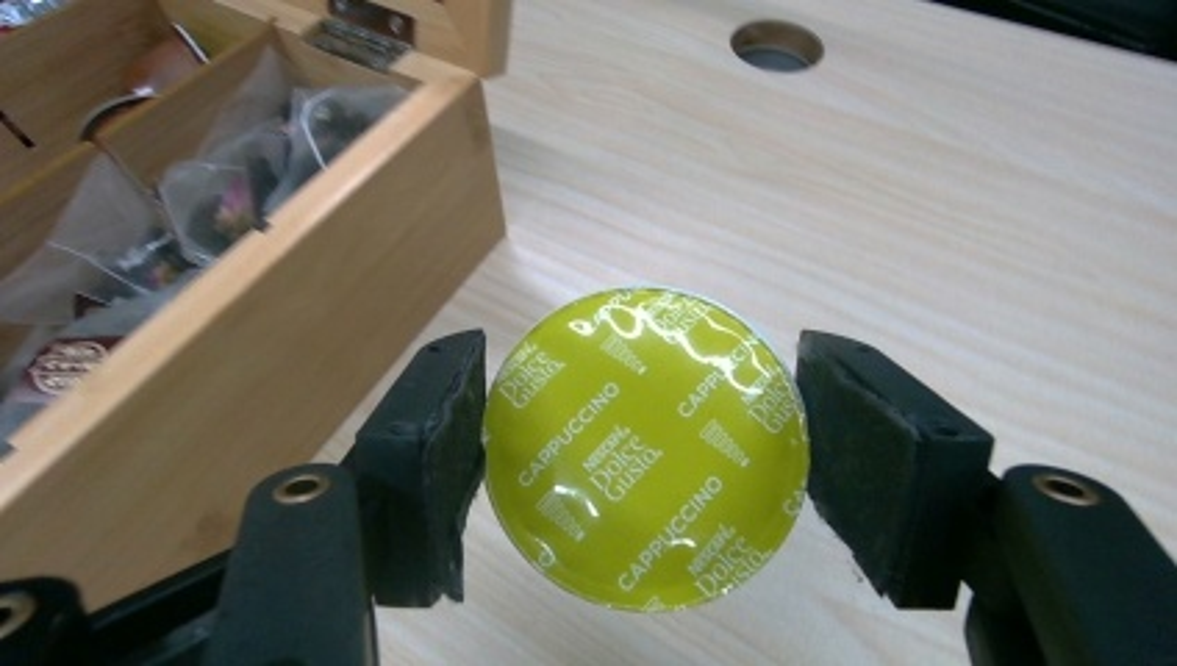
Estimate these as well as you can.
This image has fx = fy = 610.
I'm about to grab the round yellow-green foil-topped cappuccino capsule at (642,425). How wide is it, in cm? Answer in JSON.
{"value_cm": 4.4}
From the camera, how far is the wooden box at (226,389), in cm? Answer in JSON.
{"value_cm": 15.3}
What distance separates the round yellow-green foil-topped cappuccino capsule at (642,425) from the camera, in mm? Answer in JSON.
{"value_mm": 82}
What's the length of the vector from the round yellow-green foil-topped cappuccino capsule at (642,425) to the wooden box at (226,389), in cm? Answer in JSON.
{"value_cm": 12.2}
